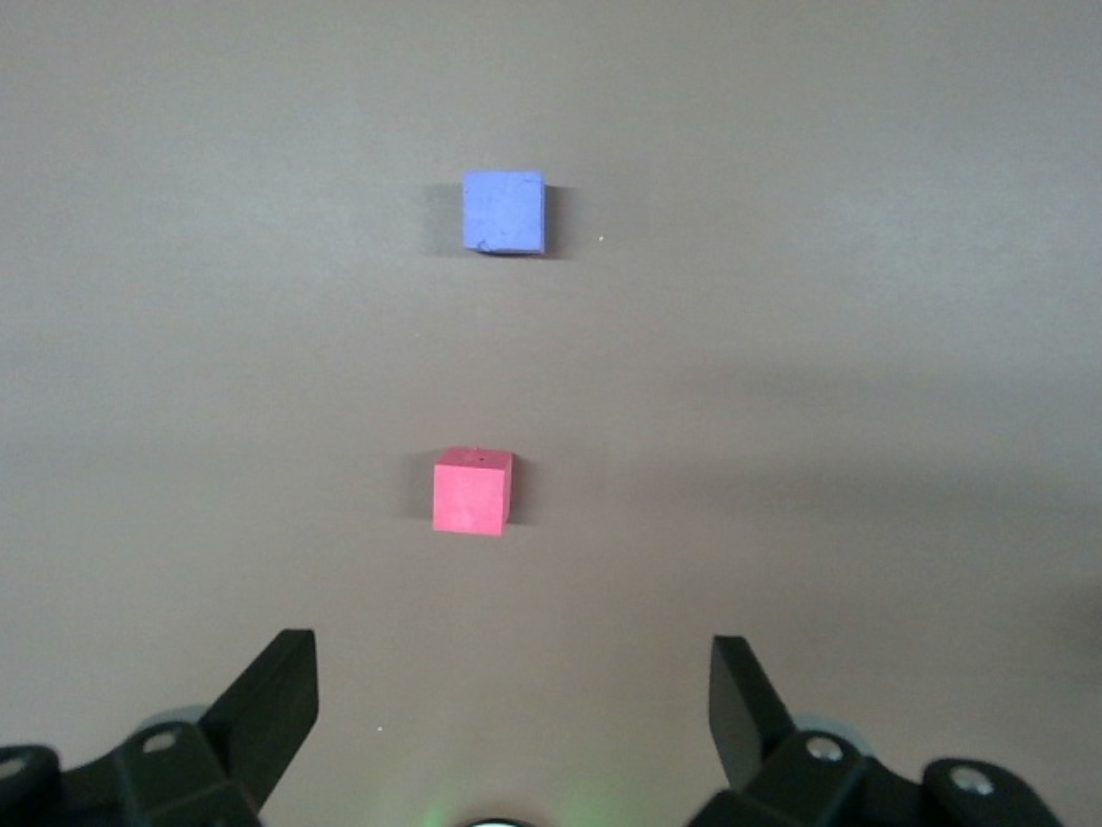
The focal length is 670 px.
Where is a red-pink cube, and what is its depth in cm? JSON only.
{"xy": [472, 491], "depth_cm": 56.8}
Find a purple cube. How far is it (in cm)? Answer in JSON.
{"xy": [501, 212], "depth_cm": 51.8}
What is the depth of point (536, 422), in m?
0.611
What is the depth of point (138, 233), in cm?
59.0
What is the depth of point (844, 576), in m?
0.628
